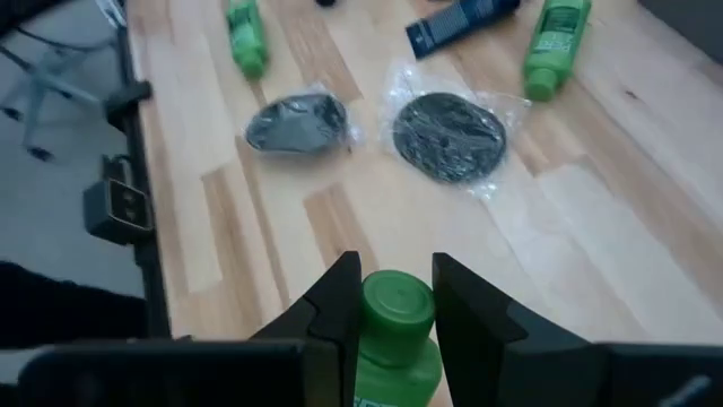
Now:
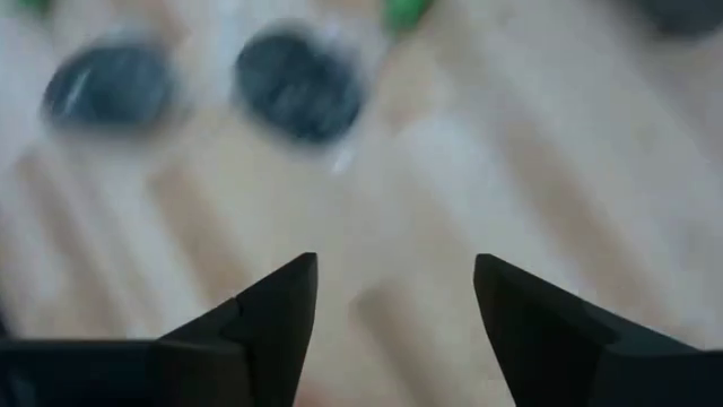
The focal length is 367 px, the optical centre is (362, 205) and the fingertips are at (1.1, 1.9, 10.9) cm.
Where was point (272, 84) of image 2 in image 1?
[423, 134]
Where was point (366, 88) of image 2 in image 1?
[504, 144]
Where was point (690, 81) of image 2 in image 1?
out of view
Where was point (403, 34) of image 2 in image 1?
[540, 105]
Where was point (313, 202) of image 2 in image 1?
[451, 229]
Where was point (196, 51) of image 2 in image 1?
[360, 109]
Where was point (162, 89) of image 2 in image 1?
[331, 132]
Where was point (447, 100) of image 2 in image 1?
[581, 155]
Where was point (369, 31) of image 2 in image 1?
[512, 99]
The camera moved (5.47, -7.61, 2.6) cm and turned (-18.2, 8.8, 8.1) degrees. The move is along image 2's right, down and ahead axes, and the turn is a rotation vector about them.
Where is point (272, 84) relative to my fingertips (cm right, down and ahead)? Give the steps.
Same point in image 1: (423, 134)
Lens distortion: small
Corrected for the turn = (423, 134) rotated by (18.2, -8.8, -8.1) degrees = (349, -3)
Parallax in y = -3 − 84 = -87 px
Pixels from centre = -3 − 205 = -208 px
Depth = (focal length × move down − pixels from centre × move ahead) ÷ parallax = (367 × (-7.61) − (-208) × 2.6) ÷ (-87) = (-2792.87 − (-540.8)) ÷ (-87) = -2252.07 ÷ (-87) = 25.9 cm
Right of the camera = (x − centre x) × depth ÷ focal length = (272 − 362) × 25.9 ÷ 367 = -6.4 cm
Down from the camera = (y − centre y) × depth ÷ focal length = (84 − 205) × 25.9 ÷ 367 = -8.5 cm
Offset = (right, down, depth) − fingertips = (-6.4, -8.5, 25.9) − (1.1, 1.9, 10.9) = (-7.5, -10.4, 15.0) cm
Between the fingers? no
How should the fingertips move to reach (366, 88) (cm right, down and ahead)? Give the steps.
Same point in image 1: (504, 144)
Lens distortion: small
Corrected for the turn = (504, 144) rotated by (18.2, -8.8, -8.1) degrees = (436, 1)
Parallax in y = 1 − 88 = -87 px
Pixels from centre = 1 − 205 = -204 px
Depth = (focal length × move down − pixels from centre × move ahead) ÷ parallax = (367 × (-7.61) − (-204) × 2.6) ÷ (-87) = (-2792.87 − (-530.4)) ÷ (-87) = -2262.47 ÷ (-87) = 26.0 cm
Right of the camera = (x − centre x) × depth ÷ focal length = (366 − 362) × 26.0 ÷ 367 = 0.3 cm
Down from the camera = (y − centre y) × depth ÷ focal length = (88 − 205) × 26.0 ÷ 367 = -8.3 cm
Offset = (right, down, depth) − fingertips = (0.3, -8.3, 26.0) − (1.1, 1.9, 10.9) = (-0.8, -10.2, 15.1) cm
Between the fingers? no
